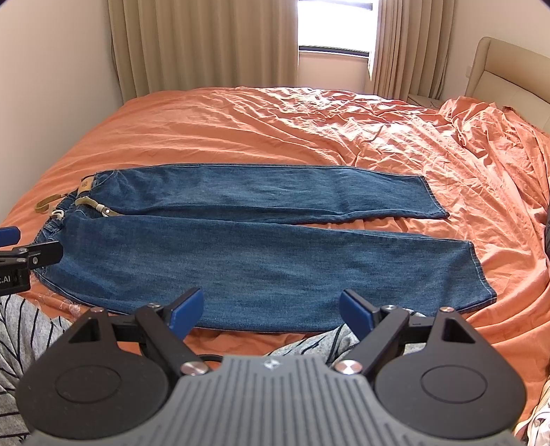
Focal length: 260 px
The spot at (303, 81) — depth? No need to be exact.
It's about 1.79 m away.

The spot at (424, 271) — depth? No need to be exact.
It's about 0.41 m away.

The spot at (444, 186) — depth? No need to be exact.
It's about 0.62 m away.

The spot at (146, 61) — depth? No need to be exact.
It's about 1.53 m away.

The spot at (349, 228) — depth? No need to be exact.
It's about 0.50 m away.

